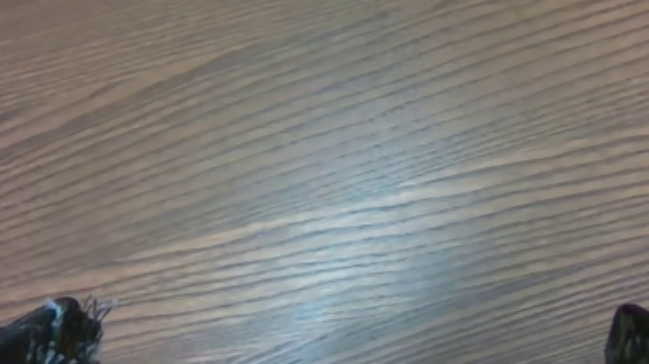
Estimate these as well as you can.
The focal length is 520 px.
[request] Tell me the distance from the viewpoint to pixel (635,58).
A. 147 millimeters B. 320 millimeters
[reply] B
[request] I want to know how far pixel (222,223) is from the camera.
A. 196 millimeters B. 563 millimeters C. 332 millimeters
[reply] C
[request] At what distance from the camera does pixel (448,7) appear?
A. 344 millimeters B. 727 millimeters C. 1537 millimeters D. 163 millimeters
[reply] A
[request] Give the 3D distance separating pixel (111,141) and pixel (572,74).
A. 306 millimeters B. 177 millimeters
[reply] A
